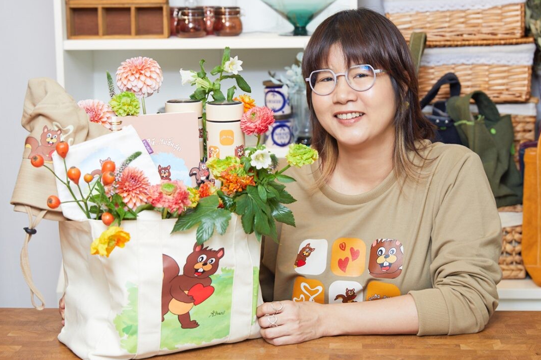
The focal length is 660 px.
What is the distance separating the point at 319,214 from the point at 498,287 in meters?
0.91

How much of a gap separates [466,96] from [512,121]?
10.2 inches

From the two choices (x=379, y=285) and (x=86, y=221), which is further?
(x=379, y=285)

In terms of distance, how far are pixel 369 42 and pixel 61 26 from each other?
117cm

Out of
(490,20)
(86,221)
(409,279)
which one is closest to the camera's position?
(86,221)

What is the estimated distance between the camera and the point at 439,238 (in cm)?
130

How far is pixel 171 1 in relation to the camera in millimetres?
2387

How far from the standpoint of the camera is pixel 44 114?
1015 millimetres

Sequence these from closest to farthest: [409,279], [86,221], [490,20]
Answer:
[86,221]
[409,279]
[490,20]

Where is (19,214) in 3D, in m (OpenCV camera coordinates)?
(-0.96, 0.13, 2.53)

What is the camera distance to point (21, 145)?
250 centimetres

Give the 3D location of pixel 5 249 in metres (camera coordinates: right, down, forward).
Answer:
(-1.01, 0.26, 2.52)

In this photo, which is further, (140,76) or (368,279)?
(368,279)

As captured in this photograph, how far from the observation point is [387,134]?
146 cm

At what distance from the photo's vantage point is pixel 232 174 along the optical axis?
1003 millimetres

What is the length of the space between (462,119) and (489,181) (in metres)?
0.22

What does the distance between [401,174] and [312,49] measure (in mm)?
330

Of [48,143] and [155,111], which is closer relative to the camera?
[48,143]

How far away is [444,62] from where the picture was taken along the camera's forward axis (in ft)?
7.34

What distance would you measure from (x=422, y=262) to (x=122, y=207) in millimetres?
649

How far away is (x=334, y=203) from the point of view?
57.0 inches

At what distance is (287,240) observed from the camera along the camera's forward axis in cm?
145

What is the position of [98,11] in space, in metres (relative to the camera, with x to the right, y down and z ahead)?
(-0.56, -0.55, 2.15)
